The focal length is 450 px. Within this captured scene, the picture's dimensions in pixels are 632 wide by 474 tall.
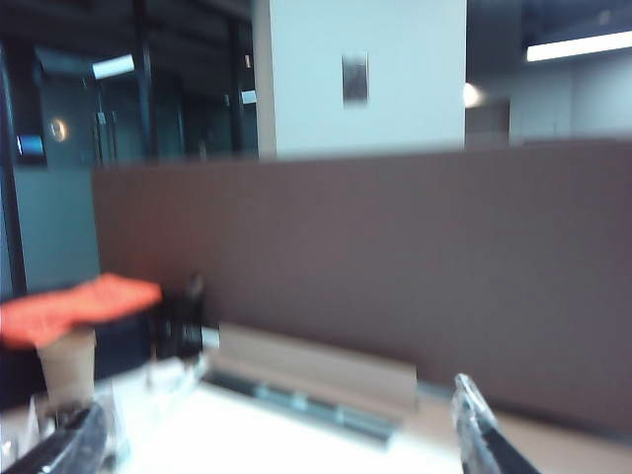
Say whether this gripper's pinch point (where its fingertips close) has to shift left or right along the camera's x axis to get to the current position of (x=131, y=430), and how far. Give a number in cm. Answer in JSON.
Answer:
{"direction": "left", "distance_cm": 23.4}

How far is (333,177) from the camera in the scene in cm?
66.1

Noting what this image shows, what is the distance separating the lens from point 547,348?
0.535 meters

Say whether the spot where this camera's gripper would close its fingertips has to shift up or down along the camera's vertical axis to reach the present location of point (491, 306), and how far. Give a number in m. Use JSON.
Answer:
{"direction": "down", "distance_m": 0.052}

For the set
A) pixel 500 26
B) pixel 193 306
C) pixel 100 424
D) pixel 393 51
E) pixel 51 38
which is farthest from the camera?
pixel 500 26

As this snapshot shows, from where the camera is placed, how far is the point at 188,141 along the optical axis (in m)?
3.341

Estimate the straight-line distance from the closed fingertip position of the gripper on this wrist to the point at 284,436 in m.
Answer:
0.524

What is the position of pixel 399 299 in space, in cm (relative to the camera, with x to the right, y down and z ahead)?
(10.9, 9.0, 63.2)

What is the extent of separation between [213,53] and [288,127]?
1.572 meters

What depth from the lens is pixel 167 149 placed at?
3338 mm

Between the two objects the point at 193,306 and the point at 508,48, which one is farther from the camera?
the point at 508,48

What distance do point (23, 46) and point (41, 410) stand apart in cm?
304.6

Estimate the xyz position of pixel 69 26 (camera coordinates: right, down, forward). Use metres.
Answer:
(-1.619, -1.345, 2.889)

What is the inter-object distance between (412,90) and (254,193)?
147.2 centimetres

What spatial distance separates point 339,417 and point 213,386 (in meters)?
0.222

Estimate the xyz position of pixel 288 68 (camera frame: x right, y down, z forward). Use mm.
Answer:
(-146, -744, 2007)

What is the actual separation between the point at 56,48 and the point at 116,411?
10.307ft

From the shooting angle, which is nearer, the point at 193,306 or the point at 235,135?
the point at 193,306

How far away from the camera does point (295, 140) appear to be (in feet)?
6.733

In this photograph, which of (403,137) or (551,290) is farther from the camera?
(403,137)

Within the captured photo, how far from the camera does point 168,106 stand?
10.780 ft

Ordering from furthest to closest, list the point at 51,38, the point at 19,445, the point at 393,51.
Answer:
the point at 51,38
the point at 393,51
the point at 19,445

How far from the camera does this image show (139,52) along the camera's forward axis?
9.986 ft

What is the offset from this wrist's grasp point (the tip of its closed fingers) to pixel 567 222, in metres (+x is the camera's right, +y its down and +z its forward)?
(0.283, -0.052, 0.409)

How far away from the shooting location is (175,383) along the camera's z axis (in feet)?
2.280

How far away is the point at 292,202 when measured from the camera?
0.709m

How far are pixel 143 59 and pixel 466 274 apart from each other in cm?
310.5
